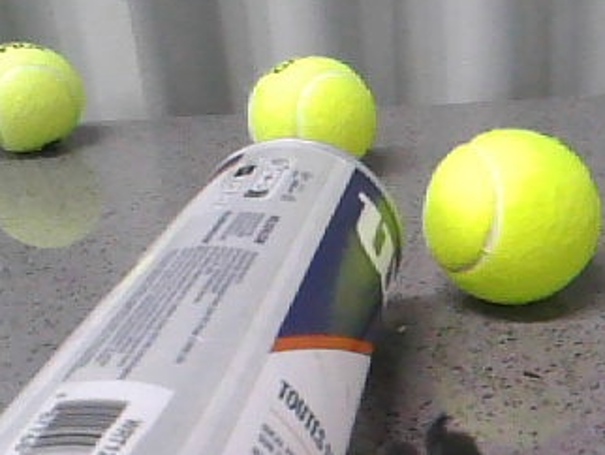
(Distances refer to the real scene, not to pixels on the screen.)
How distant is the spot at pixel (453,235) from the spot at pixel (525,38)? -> 0.352 metres
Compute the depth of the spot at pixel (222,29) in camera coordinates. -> 0.673 metres
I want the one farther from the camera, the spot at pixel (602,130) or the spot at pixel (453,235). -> The spot at pixel (602,130)
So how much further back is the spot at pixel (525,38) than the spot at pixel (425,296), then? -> 0.277 metres
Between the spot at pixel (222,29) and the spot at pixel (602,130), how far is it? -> 0.279 metres
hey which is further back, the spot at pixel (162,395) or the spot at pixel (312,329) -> The spot at pixel (312,329)
